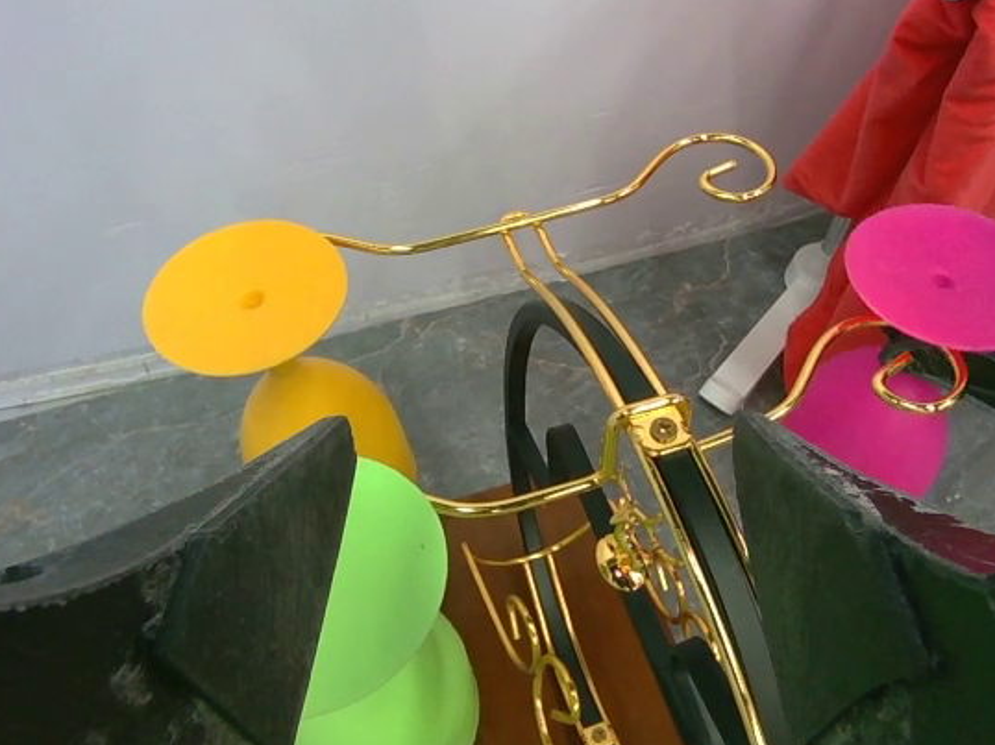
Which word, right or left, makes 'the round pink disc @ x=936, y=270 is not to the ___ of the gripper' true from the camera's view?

Left

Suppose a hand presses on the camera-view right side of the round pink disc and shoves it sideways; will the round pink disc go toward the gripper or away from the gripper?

Toward the gripper

